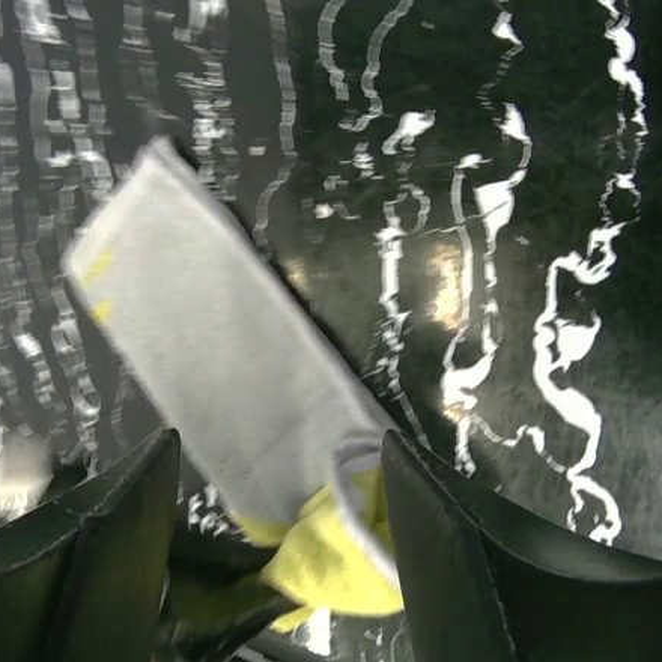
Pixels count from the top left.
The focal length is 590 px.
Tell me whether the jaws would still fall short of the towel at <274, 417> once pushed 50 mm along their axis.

Yes.

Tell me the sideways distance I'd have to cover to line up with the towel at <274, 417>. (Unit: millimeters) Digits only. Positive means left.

+4

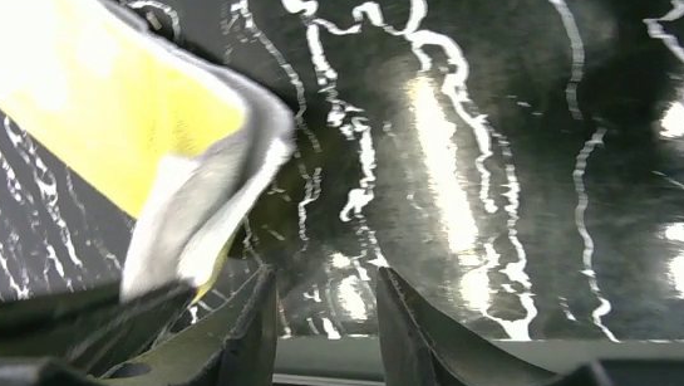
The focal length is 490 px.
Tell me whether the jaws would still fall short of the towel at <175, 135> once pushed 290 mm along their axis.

No.

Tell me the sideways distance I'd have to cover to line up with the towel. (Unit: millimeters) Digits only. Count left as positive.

+89

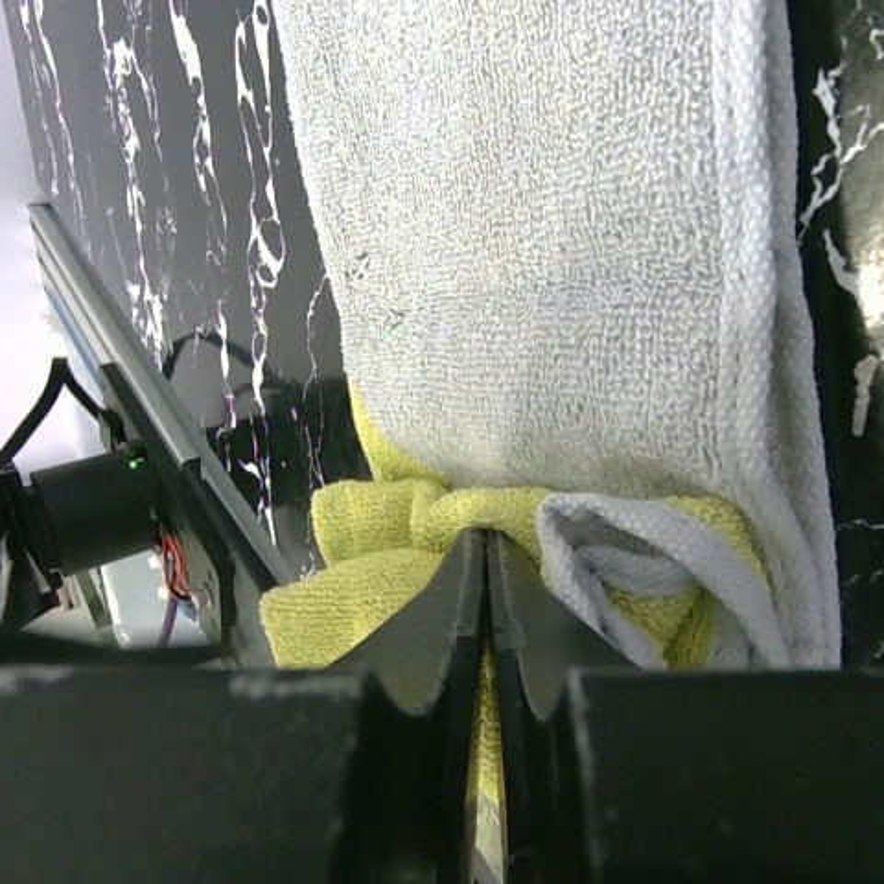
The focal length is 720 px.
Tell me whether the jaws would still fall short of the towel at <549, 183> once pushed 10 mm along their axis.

Yes.

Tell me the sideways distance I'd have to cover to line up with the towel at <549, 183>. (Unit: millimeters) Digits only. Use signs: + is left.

-12

